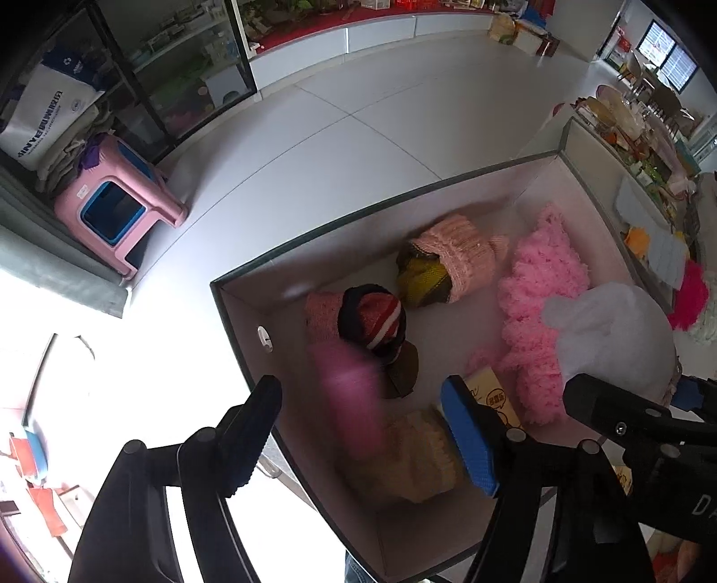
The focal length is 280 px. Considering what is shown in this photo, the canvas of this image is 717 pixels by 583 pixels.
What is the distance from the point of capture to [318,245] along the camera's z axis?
142 mm

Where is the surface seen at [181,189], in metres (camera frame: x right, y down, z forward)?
(-0.713, -0.463, 0.860)

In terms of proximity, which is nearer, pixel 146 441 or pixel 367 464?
pixel 367 464

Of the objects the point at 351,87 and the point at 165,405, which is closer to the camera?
the point at 165,405

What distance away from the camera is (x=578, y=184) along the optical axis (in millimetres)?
159

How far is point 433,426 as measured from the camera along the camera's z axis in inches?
6.85

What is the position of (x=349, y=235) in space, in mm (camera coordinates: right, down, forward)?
(-6, -39, 148)

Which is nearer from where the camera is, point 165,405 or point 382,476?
point 382,476

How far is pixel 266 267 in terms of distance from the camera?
0.134 m

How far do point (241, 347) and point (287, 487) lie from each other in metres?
0.155

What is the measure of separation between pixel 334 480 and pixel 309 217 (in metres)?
0.802

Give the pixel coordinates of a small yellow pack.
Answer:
(493,399)

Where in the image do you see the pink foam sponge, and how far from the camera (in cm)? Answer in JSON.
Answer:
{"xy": [350, 395], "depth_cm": 15.3}

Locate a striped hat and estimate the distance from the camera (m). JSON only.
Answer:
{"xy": [377, 319], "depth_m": 0.174}

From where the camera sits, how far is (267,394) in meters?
0.096

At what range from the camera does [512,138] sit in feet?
3.075

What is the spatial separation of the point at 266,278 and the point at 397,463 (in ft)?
0.437

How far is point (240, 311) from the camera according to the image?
144 mm

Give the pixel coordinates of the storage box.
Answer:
[242, 323]

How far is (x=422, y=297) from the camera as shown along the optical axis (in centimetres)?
19.4

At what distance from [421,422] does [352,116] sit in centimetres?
115.4

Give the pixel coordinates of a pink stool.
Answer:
[112,206]
